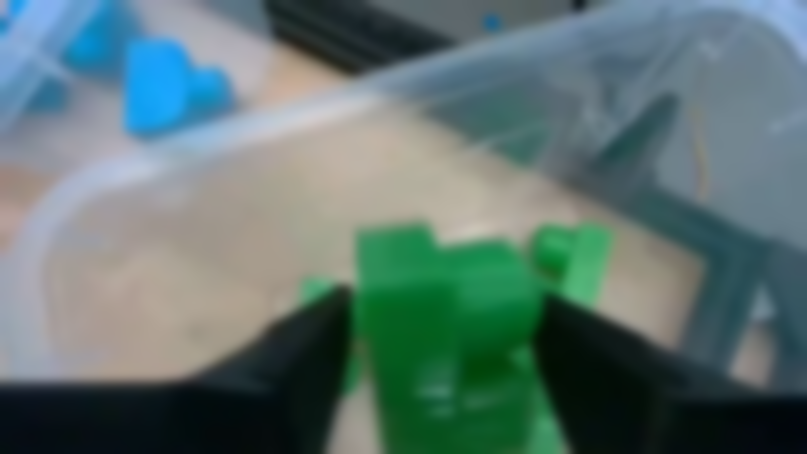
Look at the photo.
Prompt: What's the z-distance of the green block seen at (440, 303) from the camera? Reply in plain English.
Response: That's 8 cm.

